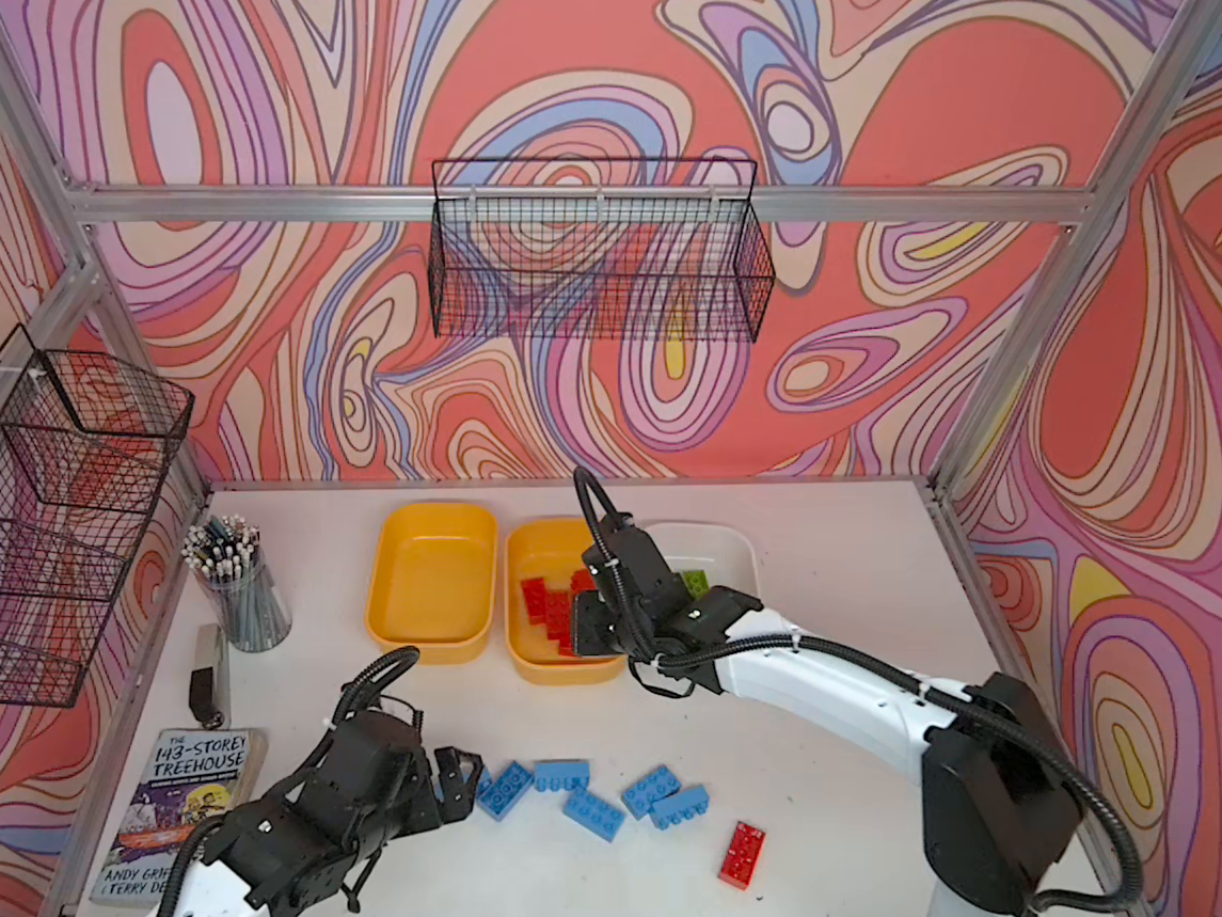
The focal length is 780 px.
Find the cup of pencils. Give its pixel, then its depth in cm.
(224, 555), 91.5 cm
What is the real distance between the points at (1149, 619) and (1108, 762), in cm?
19.3
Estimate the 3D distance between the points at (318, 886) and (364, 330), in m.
0.769
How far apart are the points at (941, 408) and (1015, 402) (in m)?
0.101
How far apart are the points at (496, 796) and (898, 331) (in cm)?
82.7
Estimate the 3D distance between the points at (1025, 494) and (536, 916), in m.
0.868
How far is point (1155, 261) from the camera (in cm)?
86.1
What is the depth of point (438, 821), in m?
0.702
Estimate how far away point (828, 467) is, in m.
1.286
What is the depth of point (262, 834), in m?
0.551
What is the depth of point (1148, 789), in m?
0.866
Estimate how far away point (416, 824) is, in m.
0.707
